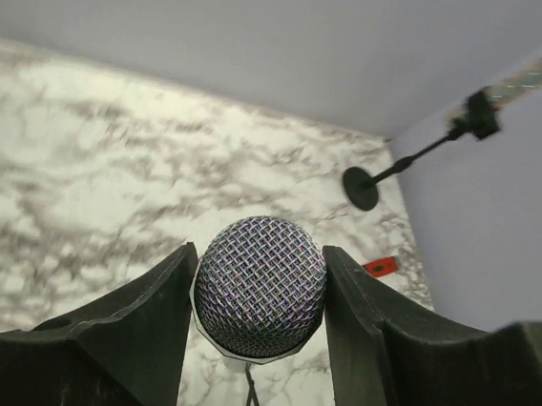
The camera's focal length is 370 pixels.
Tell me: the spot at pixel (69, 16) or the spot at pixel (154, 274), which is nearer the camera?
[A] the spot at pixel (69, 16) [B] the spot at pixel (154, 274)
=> B
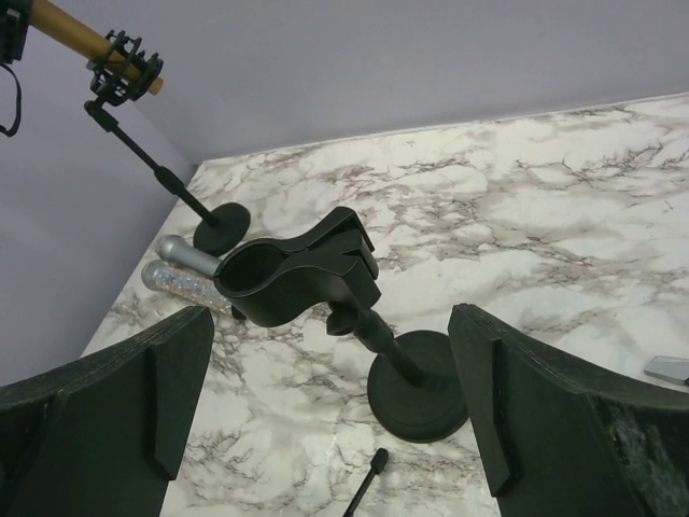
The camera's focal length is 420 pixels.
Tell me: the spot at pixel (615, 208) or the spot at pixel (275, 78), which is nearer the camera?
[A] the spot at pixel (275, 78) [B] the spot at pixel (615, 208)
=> B
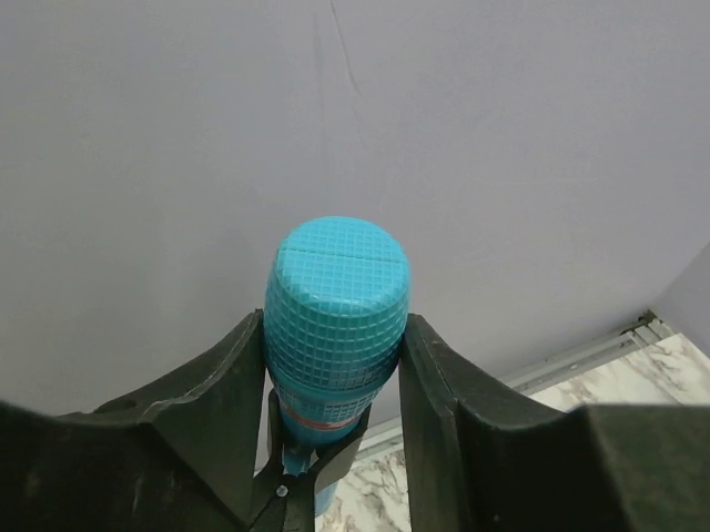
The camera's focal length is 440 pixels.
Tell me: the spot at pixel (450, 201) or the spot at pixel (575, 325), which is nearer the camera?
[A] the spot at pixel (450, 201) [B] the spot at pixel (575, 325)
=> A
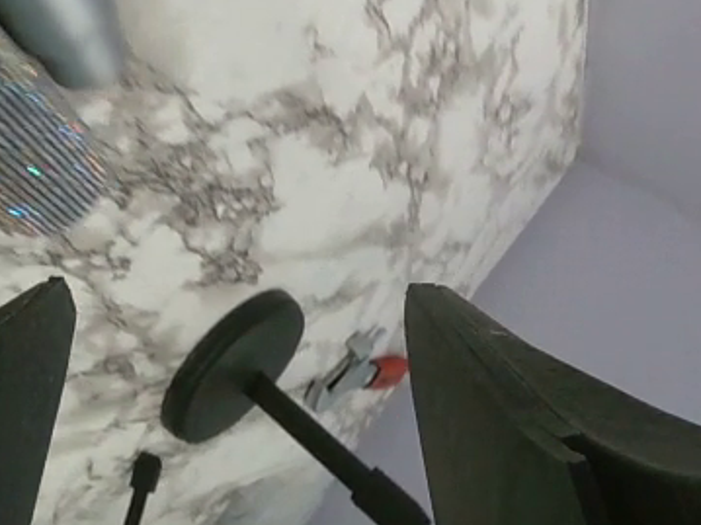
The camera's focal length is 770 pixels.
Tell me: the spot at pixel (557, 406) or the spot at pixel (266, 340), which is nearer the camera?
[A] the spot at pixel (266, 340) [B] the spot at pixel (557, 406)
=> B
